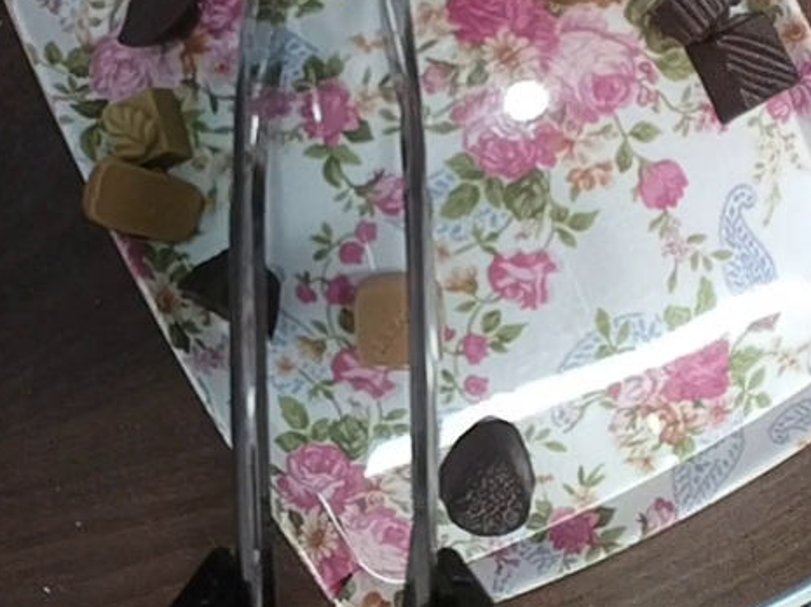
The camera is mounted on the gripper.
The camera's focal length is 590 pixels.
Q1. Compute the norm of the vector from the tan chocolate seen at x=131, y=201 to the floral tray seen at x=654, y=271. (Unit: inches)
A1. 5.9 inches.

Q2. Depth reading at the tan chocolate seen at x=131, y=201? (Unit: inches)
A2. 6.1 inches.

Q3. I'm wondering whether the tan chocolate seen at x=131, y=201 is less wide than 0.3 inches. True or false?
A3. False.

